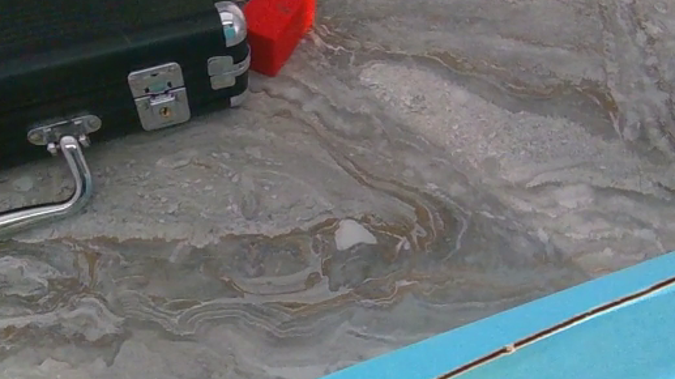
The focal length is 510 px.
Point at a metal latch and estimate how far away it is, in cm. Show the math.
Position in the image: (158, 88)
Opposite edges: (136, 102), (185, 90)
Size in the image = √((185 − 136)² + (102 − 90)²) = 50 px
True size ≈ 2.6 cm
Distance = focal length × true size / size in the image = 510 × 2.6 / 50 = 26.5 cm
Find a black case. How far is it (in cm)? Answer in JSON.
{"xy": [102, 38], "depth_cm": 24.0}
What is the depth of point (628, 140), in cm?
31.5
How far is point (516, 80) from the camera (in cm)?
33.4
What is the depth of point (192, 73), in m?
0.264
